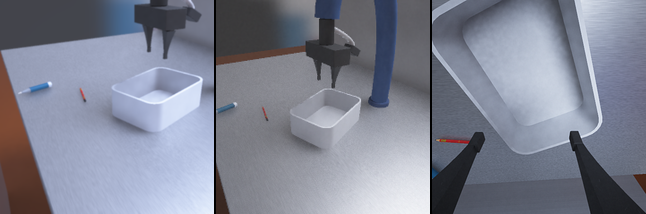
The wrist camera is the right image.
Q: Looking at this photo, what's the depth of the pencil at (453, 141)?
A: That's 33.1 centimeters.
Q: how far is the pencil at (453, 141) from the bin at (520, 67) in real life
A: About 25.4 centimeters, straight-line.
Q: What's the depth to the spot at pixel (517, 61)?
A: It's roughly 23.9 centimeters from the lens.
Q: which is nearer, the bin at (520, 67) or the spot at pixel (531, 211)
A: Closer: the bin at (520, 67)
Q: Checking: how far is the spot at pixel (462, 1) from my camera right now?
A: Looks like 13.1 centimeters.
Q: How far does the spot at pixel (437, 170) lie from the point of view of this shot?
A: Its depth is about 39.9 centimeters.
